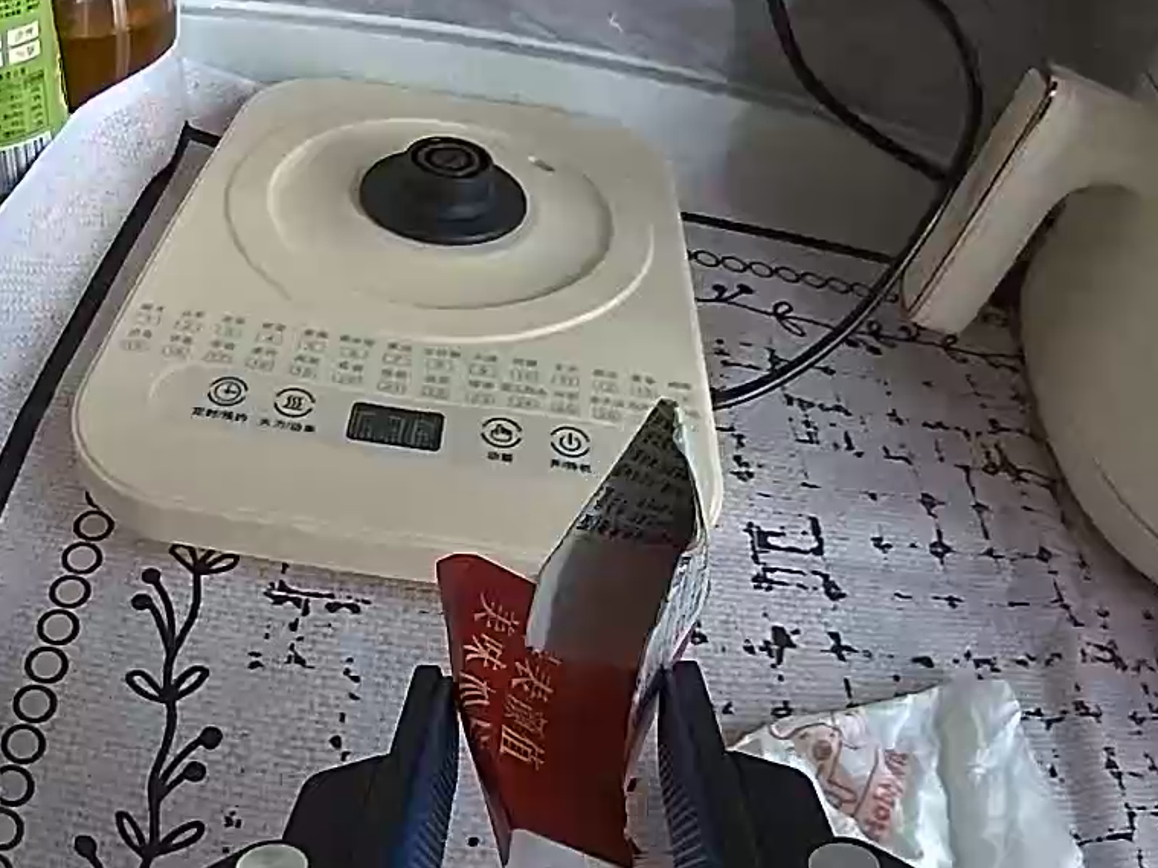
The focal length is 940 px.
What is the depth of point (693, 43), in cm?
35.9
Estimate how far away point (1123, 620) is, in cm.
27.6
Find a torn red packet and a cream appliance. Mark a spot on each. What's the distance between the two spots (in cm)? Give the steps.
Torn red packet: pixel (563, 653), depth ~ 11.2 cm
Cream appliance: pixel (402, 322), depth ~ 26.2 cm
Difference across the image ~ 7.6 cm
Depth difference = 26.2 - 11.2 = 15.0 cm
Distance = sqrt(difference across the image**2 + depth difference**2) = sqrt(7.6**2 + 15.0**2) = 16.8 cm
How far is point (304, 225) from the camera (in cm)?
28.4
